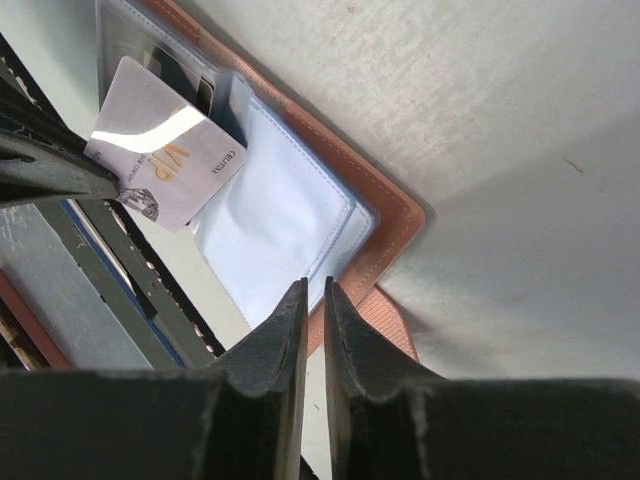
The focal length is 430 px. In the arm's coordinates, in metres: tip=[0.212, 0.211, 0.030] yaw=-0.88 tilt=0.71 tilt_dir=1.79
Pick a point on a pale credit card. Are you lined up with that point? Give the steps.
Pale credit card: at (173, 155)
Going straight down, the gripper lands at: (349, 259)
Offset right in the image ≈ -0.075 m
Offset up in the image ≈ 0.029 m
Image right, in the arm's axes = (cos(yaw), sin(yaw)) = (cos(-0.88), sin(-0.88)) = (0.637, -0.771)
Image up, in the arm's axes = (-sin(yaw), cos(yaw)) = (0.771, 0.637)
Move = offset right * image right + offset up * image up = -0.075 * (0.637, -0.771) + 0.029 * (0.771, 0.637) = (-0.025, 0.076) m
Target = tip + move = (0.212, 0.211) + (-0.025, 0.076) = (0.187, 0.287) m
Distance to move = sqrt((-0.025)^2 + 0.076^2) = 0.080 m
Lined up (within 0.02 m)? 0.080 >= 0.02, so no
